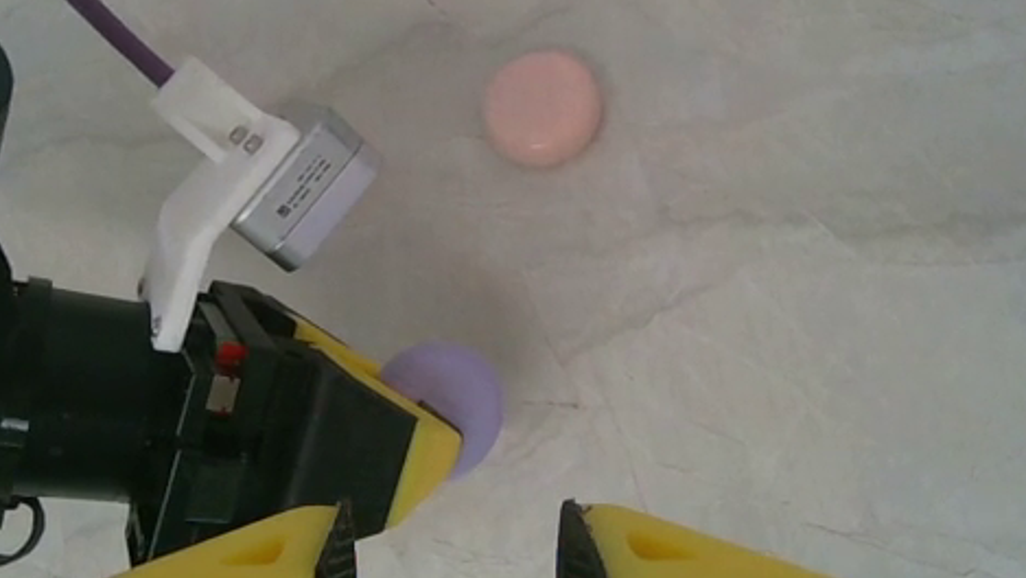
Can the hand, opened 4 inches, get around the pink disc @ (545, 97)?
A. Yes
B. No
A
what depth is the pink disc @ (545, 97) at
A. 8 inches
B. 14 inches
C. 23 inches
B
